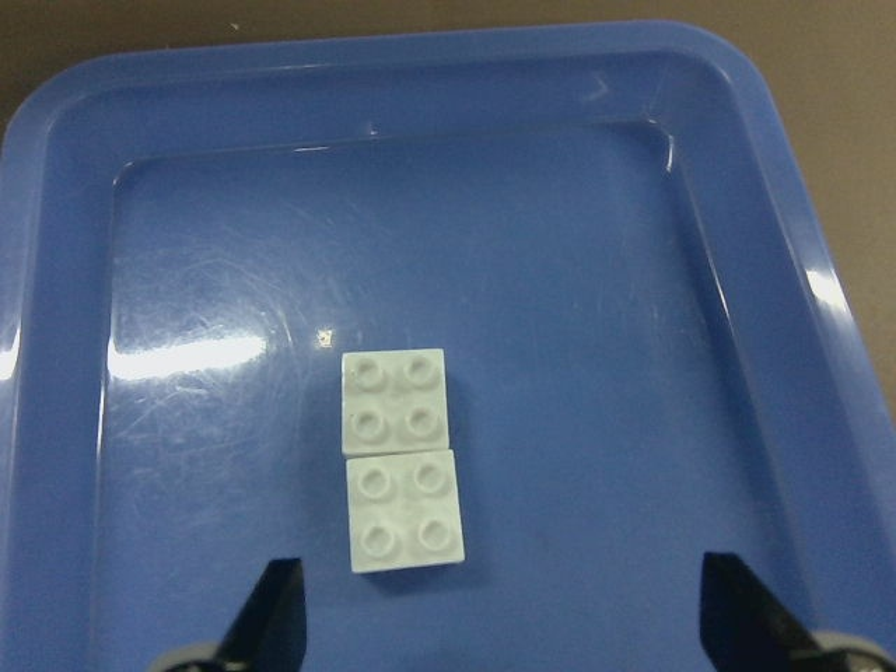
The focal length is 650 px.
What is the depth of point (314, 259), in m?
0.235
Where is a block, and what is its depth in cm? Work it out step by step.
Location: (402, 496)
Edges: (396, 455), (408, 566)
Apparent span = sqrt((408 - 396)**2 + (566 - 455)**2) = 112 px
Real span ~ 3.1 cm
Depth = focal length * real span / apparent span = 650 * 3.1 / 112 = 18.0 cm
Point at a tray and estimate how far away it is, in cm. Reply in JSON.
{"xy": [567, 206], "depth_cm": 24.7}
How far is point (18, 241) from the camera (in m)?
0.202
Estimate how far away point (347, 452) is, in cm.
19.0
